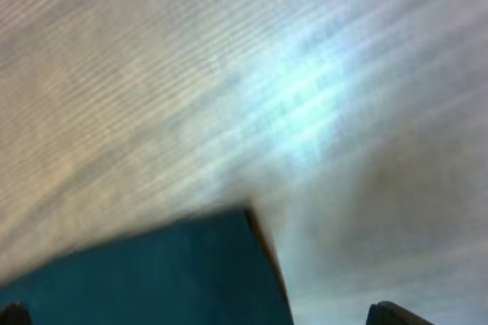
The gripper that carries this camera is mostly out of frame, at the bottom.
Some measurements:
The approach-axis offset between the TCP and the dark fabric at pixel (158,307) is 3.9 in.
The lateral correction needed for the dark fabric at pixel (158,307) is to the left.
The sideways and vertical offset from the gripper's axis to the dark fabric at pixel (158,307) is 1.0 in left and 3.4 in down.
